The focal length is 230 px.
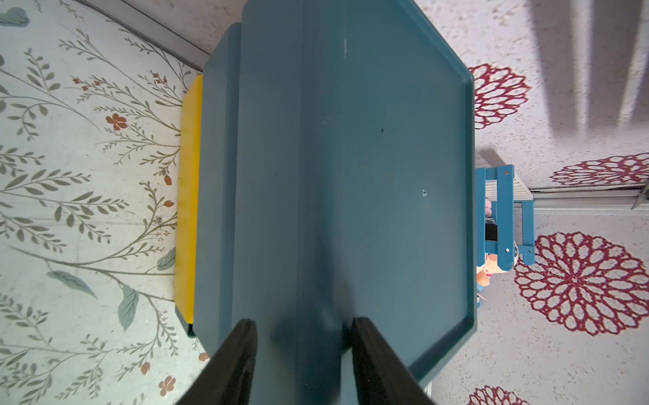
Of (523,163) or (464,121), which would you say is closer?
(464,121)

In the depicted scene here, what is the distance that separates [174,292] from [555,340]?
84.2 centimetres

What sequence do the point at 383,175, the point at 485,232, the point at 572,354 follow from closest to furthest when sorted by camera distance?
the point at 383,175 < the point at 485,232 < the point at 572,354

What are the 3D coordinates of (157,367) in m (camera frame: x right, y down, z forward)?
(-0.168, 0.156, 0.221)

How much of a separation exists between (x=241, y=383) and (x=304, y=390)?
0.023m

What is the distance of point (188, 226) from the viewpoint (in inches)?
7.82

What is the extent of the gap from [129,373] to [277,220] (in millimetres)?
244

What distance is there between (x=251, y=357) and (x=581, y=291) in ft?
2.732

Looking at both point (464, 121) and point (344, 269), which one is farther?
point (464, 121)

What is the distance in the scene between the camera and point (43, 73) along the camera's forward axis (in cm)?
17.0

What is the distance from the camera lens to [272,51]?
111 millimetres

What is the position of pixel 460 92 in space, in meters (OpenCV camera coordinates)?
(0.110, -0.084, 0.195)

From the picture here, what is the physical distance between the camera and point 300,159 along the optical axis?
9.0cm

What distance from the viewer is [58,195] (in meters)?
0.176

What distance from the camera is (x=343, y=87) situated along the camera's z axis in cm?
9.7

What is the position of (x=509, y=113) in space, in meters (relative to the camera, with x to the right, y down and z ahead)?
(0.274, -0.124, 0.361)

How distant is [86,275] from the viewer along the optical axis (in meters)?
0.187

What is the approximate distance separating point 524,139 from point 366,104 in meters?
0.446

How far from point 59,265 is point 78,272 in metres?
0.014

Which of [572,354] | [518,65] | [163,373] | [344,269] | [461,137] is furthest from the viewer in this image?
[572,354]

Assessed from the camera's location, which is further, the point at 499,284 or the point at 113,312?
the point at 499,284

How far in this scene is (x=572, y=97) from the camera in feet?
1.032

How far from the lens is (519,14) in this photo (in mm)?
225
